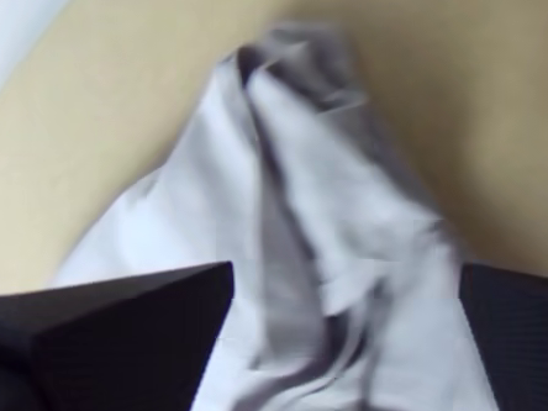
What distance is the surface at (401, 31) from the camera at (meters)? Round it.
Its depth is about 0.18 meters.
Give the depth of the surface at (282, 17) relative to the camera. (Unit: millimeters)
Close to 207 millimeters.
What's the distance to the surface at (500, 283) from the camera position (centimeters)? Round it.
I'd estimate 8 centimeters.
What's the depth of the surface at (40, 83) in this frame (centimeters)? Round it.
The camera is 33 centimeters from the surface at (40, 83).
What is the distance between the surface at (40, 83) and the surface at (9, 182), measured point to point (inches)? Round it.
I'd say 4 inches.
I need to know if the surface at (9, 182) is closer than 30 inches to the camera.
Yes.
